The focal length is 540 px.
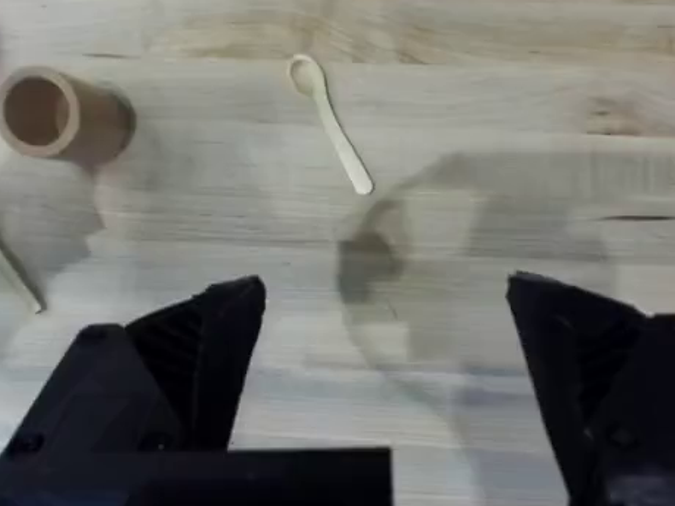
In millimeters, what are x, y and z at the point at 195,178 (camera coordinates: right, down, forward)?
(-104, -56, 408)

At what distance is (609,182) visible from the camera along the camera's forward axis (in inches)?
14.65

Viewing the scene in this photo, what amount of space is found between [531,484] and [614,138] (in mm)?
266

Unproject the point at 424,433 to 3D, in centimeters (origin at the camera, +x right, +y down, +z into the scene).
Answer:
(6.7, 13.8, 40.6)

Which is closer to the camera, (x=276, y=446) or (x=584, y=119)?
(x=584, y=119)

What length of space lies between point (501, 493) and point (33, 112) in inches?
17.18

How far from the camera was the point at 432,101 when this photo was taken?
38.2 centimetres

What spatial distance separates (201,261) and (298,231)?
7.7 cm

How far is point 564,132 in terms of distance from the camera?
14.66 inches

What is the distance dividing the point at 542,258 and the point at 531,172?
6.4 cm

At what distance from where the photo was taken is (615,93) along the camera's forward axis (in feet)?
1.20

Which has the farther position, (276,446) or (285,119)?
(276,446)

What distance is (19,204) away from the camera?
0.43 metres

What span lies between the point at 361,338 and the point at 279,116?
17.5 centimetres

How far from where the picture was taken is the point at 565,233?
37.9 cm

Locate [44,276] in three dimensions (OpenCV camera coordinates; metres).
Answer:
(-0.222, 0.018, 0.430)

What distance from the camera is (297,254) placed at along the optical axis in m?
0.40

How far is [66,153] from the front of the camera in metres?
0.37

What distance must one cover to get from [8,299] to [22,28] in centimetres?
20.4

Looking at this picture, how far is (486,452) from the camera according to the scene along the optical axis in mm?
402

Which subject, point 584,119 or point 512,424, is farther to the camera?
point 512,424
